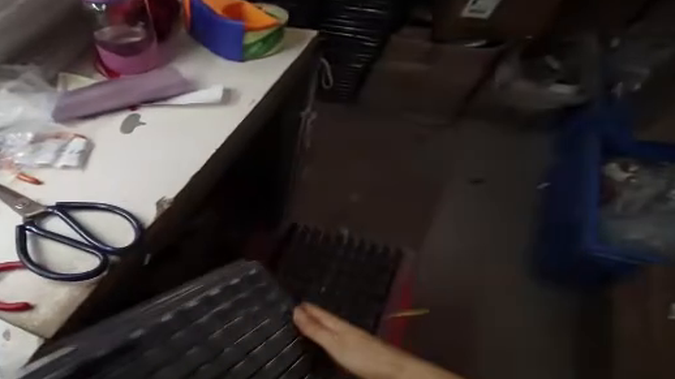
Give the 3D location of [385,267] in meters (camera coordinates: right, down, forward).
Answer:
(0.068, 0.163, 0.672)

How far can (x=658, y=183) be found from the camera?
1387 mm

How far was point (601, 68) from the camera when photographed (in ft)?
5.688

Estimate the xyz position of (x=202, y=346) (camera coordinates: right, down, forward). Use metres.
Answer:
(-0.097, 0.157, 0.277)

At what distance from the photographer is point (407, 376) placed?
1.128 feet

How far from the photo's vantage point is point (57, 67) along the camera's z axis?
0.432 meters

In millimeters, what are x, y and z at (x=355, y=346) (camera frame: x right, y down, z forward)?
(16, 185, 366)

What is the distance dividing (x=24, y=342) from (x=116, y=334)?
0.067 meters

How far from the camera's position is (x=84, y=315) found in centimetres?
25.3

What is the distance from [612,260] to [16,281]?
1238 mm

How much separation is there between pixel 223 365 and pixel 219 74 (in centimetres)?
42.5

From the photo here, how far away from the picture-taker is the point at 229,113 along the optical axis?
443 mm

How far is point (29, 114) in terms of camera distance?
363 mm

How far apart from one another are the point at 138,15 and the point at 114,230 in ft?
1.129

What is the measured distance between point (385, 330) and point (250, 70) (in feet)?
1.630

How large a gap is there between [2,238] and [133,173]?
0.140 metres

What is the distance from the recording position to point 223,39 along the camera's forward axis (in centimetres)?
50.2

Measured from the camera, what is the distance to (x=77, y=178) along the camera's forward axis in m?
0.340
